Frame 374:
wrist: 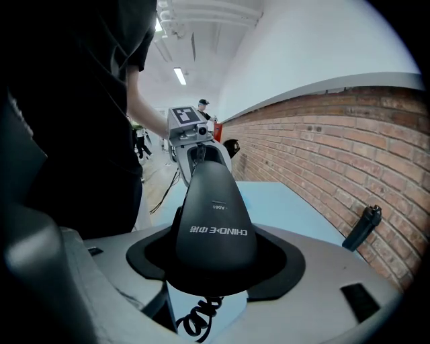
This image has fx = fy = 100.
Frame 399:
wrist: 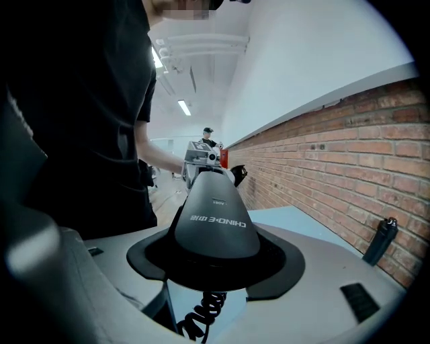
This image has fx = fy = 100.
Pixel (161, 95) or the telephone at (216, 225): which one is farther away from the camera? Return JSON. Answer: {"value": "pixel (161, 95)"}
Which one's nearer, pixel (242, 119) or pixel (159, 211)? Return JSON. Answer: {"value": "pixel (242, 119)"}
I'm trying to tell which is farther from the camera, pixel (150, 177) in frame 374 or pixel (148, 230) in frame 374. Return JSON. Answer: {"value": "pixel (150, 177) in frame 374"}
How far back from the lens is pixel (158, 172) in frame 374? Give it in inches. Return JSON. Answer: {"value_in": 96}
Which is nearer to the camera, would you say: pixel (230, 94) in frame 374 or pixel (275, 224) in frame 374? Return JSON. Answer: {"value": "pixel (275, 224) in frame 374"}
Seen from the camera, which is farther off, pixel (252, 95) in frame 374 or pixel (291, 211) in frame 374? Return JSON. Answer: {"value": "pixel (252, 95) in frame 374"}
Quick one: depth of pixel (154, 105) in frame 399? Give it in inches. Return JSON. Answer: {"value_in": 117}
